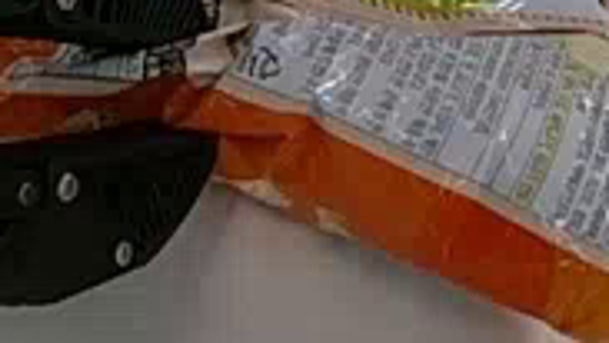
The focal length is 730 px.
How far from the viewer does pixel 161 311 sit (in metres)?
0.197

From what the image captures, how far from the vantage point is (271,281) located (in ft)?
0.694

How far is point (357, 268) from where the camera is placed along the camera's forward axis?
222 mm

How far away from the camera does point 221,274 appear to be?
20.8cm

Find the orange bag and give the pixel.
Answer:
(437, 224)
